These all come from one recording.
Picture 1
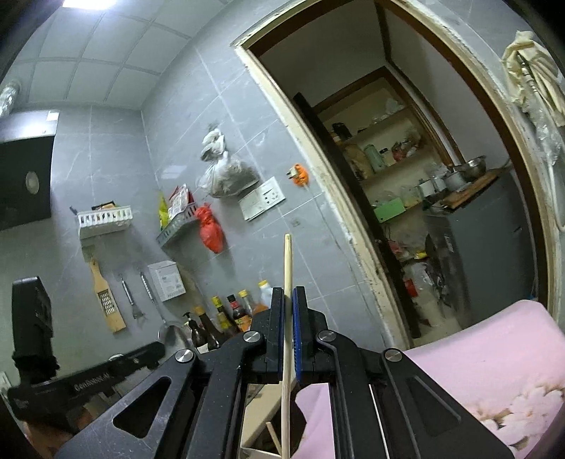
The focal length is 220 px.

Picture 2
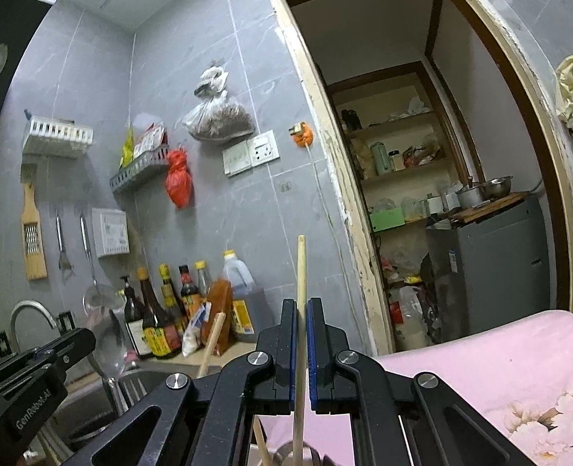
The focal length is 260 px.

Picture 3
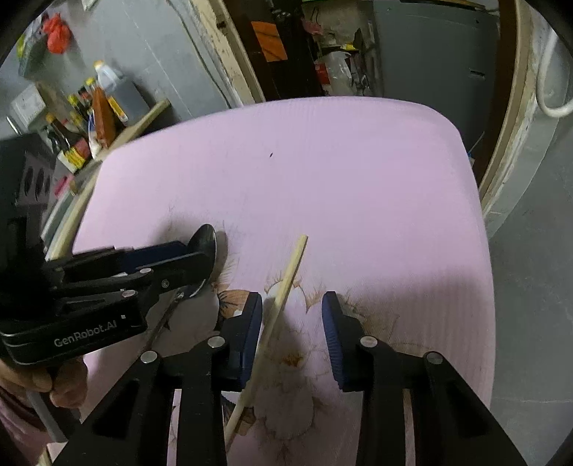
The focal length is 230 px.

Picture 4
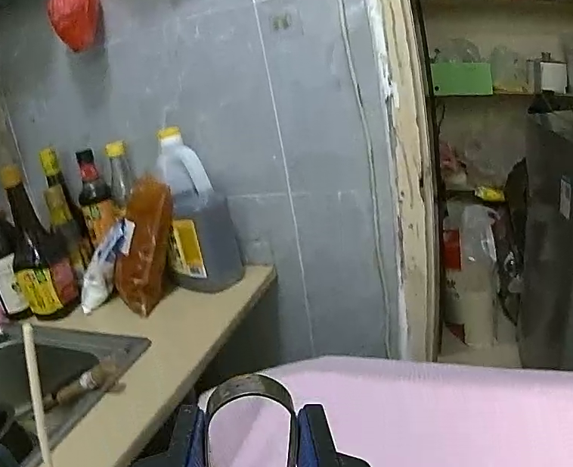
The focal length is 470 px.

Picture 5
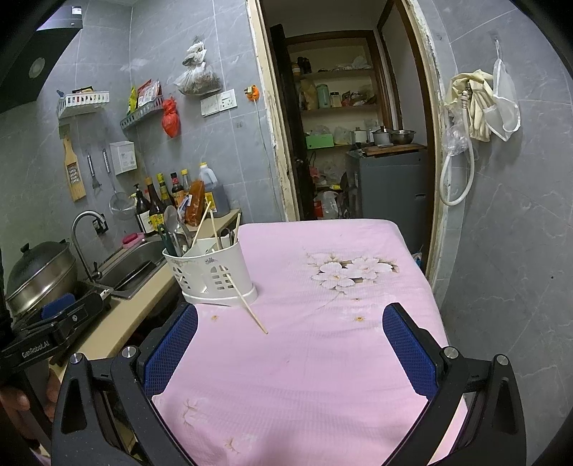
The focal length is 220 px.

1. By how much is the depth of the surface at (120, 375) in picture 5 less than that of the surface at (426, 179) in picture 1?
151.3 centimeters
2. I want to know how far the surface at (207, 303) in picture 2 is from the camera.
~65.7 centimeters
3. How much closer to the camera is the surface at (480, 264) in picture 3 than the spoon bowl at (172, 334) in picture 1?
67.5 centimeters
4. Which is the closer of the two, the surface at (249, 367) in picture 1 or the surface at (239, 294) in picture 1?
the surface at (249, 367) in picture 1
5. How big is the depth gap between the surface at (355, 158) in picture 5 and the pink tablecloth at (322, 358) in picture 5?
~92.9 centimeters
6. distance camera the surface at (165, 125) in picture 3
~58.4 centimeters
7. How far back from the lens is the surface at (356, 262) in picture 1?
~63.7 centimeters
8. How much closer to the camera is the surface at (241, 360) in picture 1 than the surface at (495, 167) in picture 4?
168.8 centimeters
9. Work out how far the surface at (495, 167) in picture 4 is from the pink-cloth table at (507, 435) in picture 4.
~161.2 centimeters
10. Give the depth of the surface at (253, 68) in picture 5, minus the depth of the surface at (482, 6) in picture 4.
-93.4 centimeters
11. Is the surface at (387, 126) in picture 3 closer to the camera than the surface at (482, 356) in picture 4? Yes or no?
yes
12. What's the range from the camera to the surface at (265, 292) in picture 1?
~71.8 centimeters
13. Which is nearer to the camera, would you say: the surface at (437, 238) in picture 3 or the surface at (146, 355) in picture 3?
the surface at (146, 355) in picture 3
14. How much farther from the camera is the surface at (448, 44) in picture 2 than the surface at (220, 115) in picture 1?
28.2 centimeters
